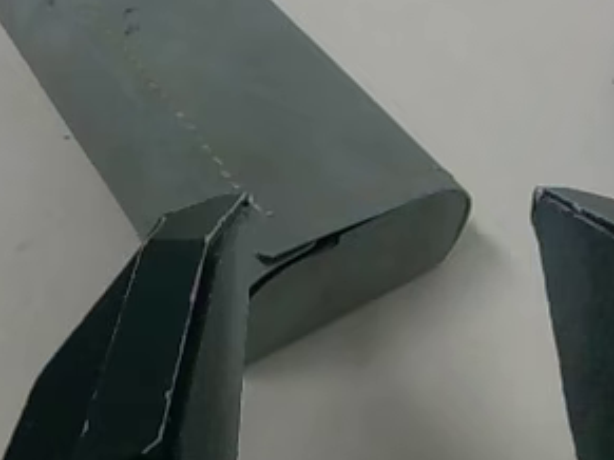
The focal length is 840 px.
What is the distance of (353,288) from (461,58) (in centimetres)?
9.4

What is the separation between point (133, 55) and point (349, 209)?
0.196ft

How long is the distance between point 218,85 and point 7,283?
0.057 m

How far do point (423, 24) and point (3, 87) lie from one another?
117 millimetres

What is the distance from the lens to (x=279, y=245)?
0.469ft

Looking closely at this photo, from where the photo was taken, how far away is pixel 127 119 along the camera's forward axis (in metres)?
0.167

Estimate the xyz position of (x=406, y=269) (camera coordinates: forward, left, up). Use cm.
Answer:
(17.2, -2.0, -0.8)

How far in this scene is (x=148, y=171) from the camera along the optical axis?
0.160 metres

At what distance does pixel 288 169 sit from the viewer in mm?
156

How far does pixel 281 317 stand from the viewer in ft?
0.503

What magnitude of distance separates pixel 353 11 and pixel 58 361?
0.612 feet

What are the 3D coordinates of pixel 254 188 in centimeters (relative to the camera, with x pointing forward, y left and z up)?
(15.1, 1.0, 0.8)

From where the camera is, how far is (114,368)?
0.229 ft

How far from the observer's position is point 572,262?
3.64 inches

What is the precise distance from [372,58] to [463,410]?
10.7 cm

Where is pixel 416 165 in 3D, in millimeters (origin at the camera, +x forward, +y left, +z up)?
(163, -21, 13)

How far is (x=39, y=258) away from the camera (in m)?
0.166

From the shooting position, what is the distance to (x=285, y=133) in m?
0.163
